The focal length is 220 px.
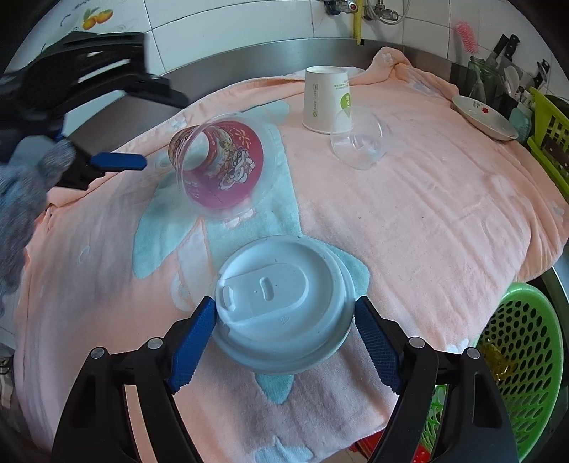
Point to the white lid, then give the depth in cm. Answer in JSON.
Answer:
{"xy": [283, 310], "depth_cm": 11.2}

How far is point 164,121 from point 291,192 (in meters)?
0.331

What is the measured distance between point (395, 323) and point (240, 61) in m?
0.465

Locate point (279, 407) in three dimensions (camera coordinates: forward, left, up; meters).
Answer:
(0.108, 0.003, -0.103)

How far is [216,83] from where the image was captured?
1.071 feet

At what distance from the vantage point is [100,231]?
0.214 metres

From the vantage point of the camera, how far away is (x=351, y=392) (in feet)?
0.353

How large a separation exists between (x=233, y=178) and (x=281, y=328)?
0.142 m

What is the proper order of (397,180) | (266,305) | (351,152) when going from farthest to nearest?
(351,152) → (397,180) → (266,305)

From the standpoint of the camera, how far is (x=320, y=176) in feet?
0.697

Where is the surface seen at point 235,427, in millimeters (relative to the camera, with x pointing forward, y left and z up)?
(100, 30, -119)

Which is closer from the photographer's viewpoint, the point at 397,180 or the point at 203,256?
the point at 203,256

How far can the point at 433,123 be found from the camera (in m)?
0.268

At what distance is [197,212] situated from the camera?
0.206 metres

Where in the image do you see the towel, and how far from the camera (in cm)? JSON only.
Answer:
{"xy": [427, 221], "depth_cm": 16.8}

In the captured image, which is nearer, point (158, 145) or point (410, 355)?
point (410, 355)

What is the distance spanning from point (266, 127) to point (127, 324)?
299mm

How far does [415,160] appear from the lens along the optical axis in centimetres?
21.5

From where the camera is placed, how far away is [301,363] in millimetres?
101
